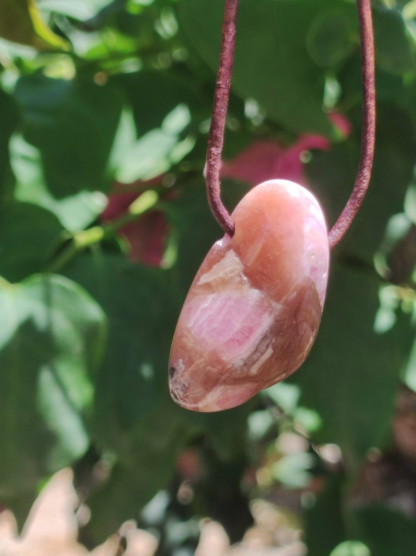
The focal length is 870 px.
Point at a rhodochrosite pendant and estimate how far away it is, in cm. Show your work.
Location: (252, 301)
Edge pixels: (200, 409), (305, 189)
Apparent span = √((305 - 200)² + (409 - 189)²) = 244 px
Real span ≈ 3.2 cm
Depth = focal length · real span / apparent span = 870 · 3.2 / 244 = 11.4 cm
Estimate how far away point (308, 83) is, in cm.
16.3
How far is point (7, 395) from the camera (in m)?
0.156
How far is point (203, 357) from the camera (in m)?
0.113
